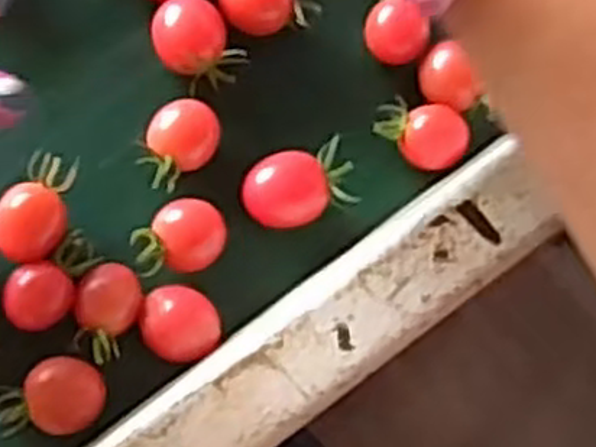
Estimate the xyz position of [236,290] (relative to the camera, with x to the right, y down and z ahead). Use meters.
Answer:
(-0.023, 0.025, 0.385)

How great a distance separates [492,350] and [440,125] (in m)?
0.57

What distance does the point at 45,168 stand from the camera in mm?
358

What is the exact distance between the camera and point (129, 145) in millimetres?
386

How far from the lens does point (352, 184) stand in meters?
0.40

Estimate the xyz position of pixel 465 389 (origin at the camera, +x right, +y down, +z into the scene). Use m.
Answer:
(0.141, 0.145, 0.938)

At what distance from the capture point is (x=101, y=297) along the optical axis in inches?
14.05

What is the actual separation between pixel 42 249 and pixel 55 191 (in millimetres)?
21

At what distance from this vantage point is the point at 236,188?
0.38 meters

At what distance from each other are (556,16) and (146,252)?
15.4 cm

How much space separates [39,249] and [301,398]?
10.5 cm

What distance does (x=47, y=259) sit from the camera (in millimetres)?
356

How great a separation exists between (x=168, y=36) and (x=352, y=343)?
0.435ft

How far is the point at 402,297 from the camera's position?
13.72 inches

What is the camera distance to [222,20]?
0.39 meters

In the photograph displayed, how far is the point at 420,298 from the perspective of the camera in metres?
0.35

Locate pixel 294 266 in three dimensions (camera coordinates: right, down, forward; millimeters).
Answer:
(-2, 16, 395)

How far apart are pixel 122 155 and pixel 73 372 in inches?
3.38
